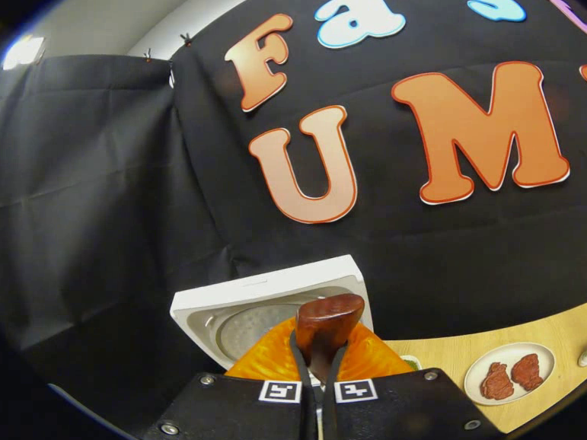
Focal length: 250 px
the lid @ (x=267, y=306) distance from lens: 248 millimeters
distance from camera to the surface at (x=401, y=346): 512 millimeters
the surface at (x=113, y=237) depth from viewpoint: 578 millimeters
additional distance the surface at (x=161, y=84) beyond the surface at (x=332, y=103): 262 millimeters
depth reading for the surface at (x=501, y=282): 424 millimeters
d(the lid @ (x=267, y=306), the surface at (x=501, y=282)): 578 millimeters
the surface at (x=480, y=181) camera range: 402 millimeters
